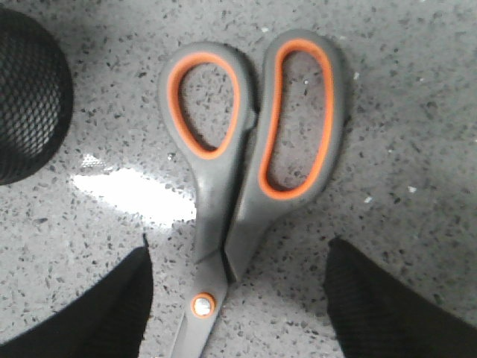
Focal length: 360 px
The gap from the gripper tips to the scissors is around 35 mm.
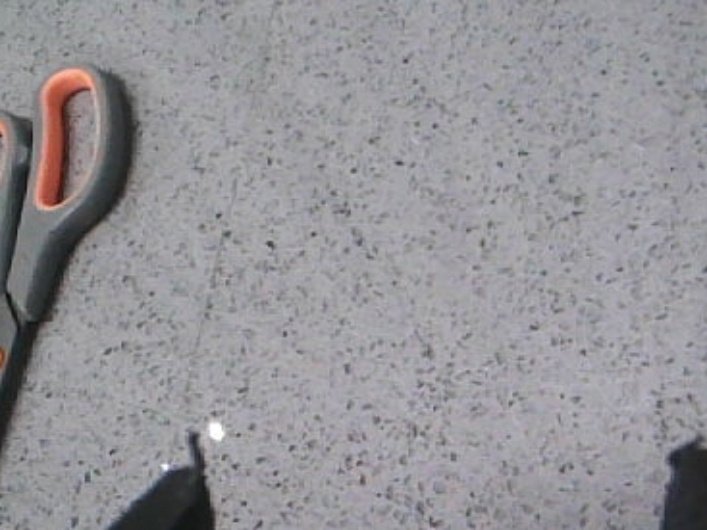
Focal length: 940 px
The gap from the gripper tips to the scissors is around 257 mm.
